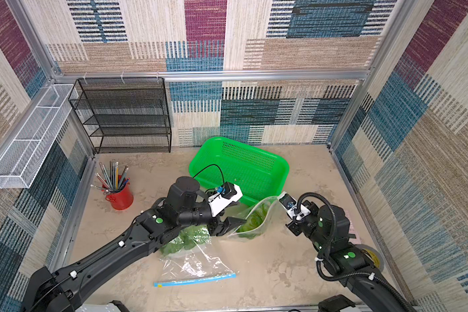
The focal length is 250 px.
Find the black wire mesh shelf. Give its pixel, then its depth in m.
(118, 115), 1.114 m
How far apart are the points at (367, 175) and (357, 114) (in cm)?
26.6
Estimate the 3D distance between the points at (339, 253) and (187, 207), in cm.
37.0
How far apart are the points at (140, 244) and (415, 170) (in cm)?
84.5
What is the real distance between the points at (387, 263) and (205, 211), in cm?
77.2
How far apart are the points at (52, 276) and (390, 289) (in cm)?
63.6
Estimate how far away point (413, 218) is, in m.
0.80
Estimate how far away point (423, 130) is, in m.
0.75
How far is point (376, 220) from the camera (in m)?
0.98
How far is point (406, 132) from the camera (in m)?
0.81
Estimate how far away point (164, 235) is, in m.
0.54
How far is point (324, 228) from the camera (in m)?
0.60
